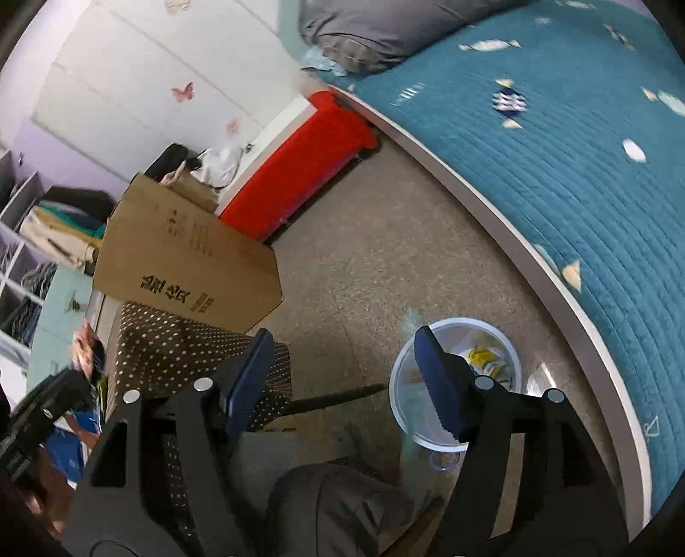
The extra depth of the point at x=187, y=136 over the yellow-printed wrapper @ x=486, y=360 is 573 millimetres.
The straight-line distance between the point at x=344, y=201 and the point at x=198, y=163 is 775 millimetres.
The yellow-printed wrapper @ x=486, y=360 and the point at x=483, y=406 sit about 596 millimetres from each other.
